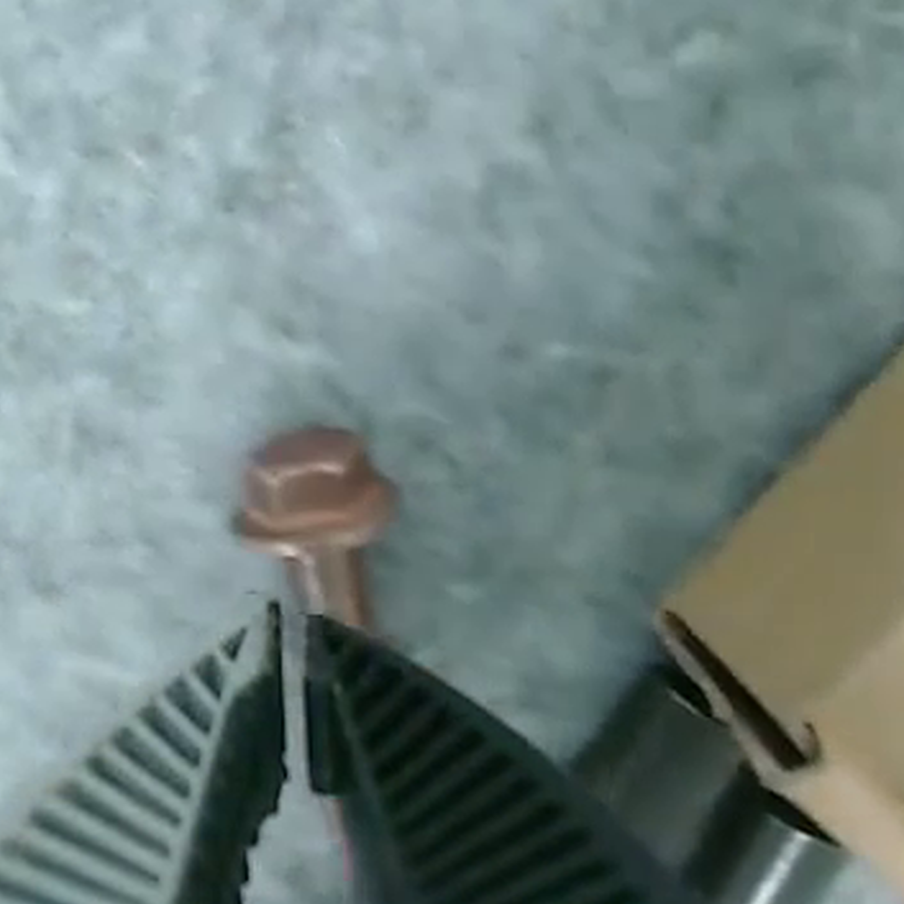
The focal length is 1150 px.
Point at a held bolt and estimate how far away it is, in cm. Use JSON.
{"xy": [313, 495], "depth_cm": 13.9}
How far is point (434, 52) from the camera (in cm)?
13.9
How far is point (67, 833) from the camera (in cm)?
9.5
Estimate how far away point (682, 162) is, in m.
0.145
